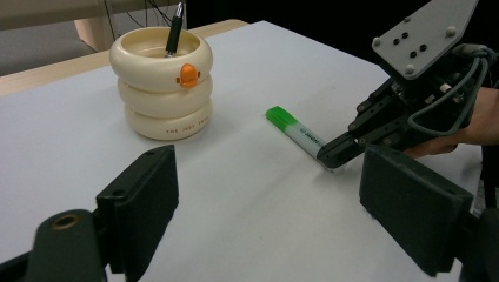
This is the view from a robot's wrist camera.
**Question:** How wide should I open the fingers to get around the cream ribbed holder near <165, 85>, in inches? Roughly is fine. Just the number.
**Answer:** 4

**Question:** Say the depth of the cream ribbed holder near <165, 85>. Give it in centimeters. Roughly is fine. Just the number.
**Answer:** 24

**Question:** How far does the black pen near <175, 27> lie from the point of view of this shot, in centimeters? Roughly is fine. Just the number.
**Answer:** 26

